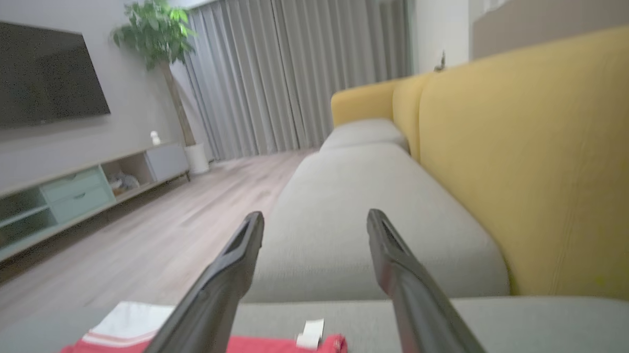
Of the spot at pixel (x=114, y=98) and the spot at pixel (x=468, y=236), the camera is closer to the spot at pixel (x=468, y=236).
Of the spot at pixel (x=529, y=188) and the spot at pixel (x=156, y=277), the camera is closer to the spot at pixel (x=529, y=188).
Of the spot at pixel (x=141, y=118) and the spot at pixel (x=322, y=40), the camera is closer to the spot at pixel (x=141, y=118).
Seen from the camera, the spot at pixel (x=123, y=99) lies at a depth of 8.7 ft.
